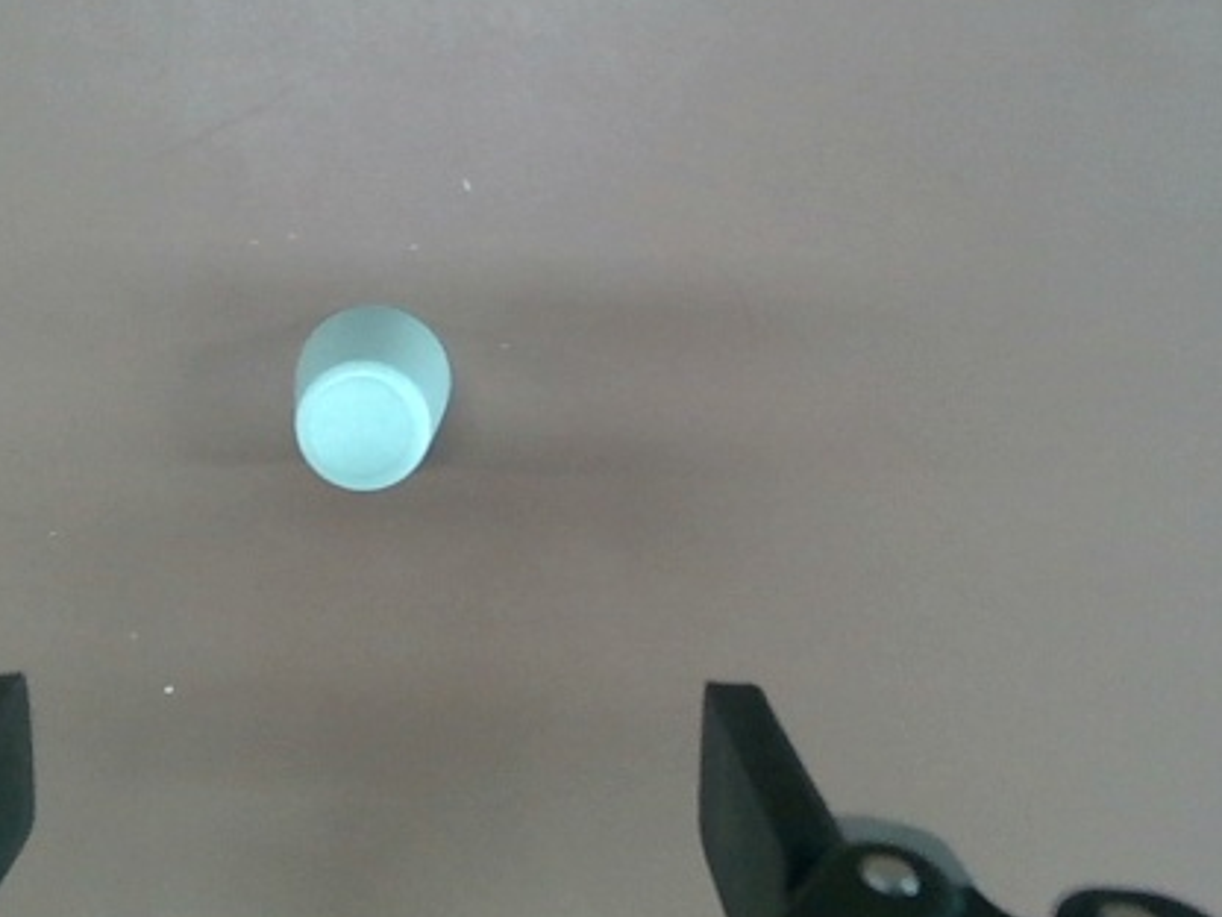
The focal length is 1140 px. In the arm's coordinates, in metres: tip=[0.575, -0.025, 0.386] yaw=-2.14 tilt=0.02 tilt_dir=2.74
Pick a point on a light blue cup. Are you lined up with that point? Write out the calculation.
Light blue cup: at (371, 371)
Spot straight below the gripper: (421, 310)
Offset right in the image ≈ -0.019 m
Offset up in the image ≈ -0.013 m
Image right, in the arm's axes = (cos(yaw), sin(yaw)) = (cos(-2.14), sin(-2.14)) = (-0.539, -0.842)
Image up, in the arm's axes = (-sin(yaw), cos(yaw)) = (0.842, -0.539)
Move = offset right × image right + offset up × image up = -0.019 × (-0.539, -0.842) + (-0.013) × (0.842, -0.539) = (-0.001, 0.023) m
New position = tip + move = (0.575, -0.025) + (-0.001, 0.023) = (0.574, -0.002) m
Length of the move = √((-0.001)² + 0.023²) = 0.023 m
Lined up (within 0.02 m)? 0.023 ≥ 0.02, so no
